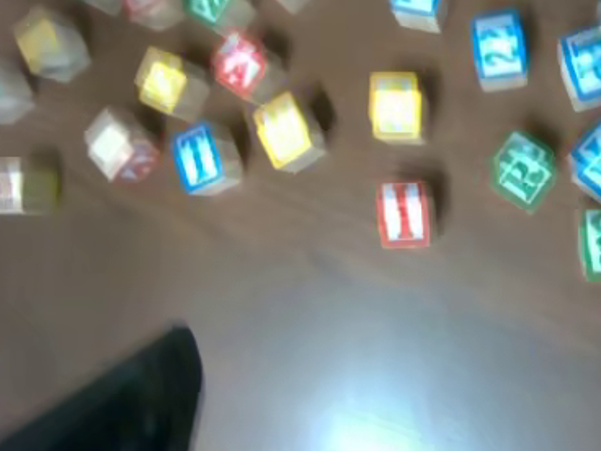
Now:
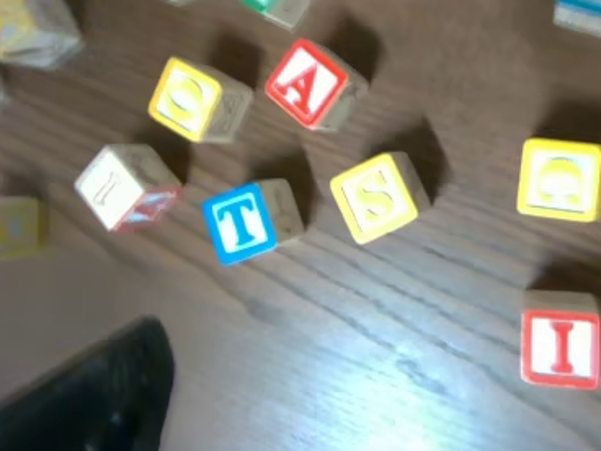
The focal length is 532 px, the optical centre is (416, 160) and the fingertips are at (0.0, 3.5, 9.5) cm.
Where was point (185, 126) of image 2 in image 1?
[163, 105]
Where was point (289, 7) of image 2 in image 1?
[232, 26]
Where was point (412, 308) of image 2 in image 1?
[318, 223]
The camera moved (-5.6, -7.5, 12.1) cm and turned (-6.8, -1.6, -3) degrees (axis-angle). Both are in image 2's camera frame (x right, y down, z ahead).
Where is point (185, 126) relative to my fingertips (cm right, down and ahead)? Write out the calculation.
Match in image 1: (163, 105)
Lens distortion: small
With the camera's turn undone = (163, 105) rotated by (6.8, 1.6, 3) degrees = (181, 28)
Disparity in y = 28 - 126 = -98 px
Pixels from centre = 28 - 160 = -132 px
Depth = (focal length * move down - pixels from centre * move ahead) / disparity = (532 * (-7.5) - (-132) * 12.1) / (-98) = (-3990 - (-1597.2)) / (-98) = -2392.8 / (-98) = 24.4 cm
Right of the camera = (x - centre x) * depth / focal length = (185 - 416) * 24.4 / 532 = -10.6 cm
Down from the camera = (y - centre y) * depth / focal length = (126 - 160) * 24.4 / 532 = -1.6 cm
From the fingertips = (right, down, depth) - fingertips = (-10.6, -1.6, 24.4) - (0.0, 3.5, 9.5) = (-10.6, -5.1, 14.9) cm
Between the fingers? no
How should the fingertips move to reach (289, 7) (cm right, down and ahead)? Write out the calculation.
Match in image 1: (232, 26)
Lens distortion: small
With the camera's turn undone = (232, 26) rotated by (6.8, 1.6, 3) degrees = (251, -51)
Disparity in y = -51 - 7 = -58 px
Pixels from centre = -51 - 160 = -211 px
Depth = (focal length * move down - pixels from centre * move ahead) / disparity = (532 * (-7.5) - (-211) * 12.1) / (-58) = (-3990 - (-2553.1)) / (-58) = -1436.9 / (-58) = 24.8 cm
Right of the camera = (x - centre x) * depth / focal length = (289 - 416) * 24.8 / 532 = -5.9 cm
Down from the camera = (y - centre y) * depth / focal length = (7 - 160) * 24.8 / 532 = -7.1 cm
From the fingertips = (right, down, depth) - fingertips = (-5.9, -7.1, 24.8) - (0.0, 3.5, 9.5) = (-5.9, -10.6, 15.3) cm
Between the fingers? no
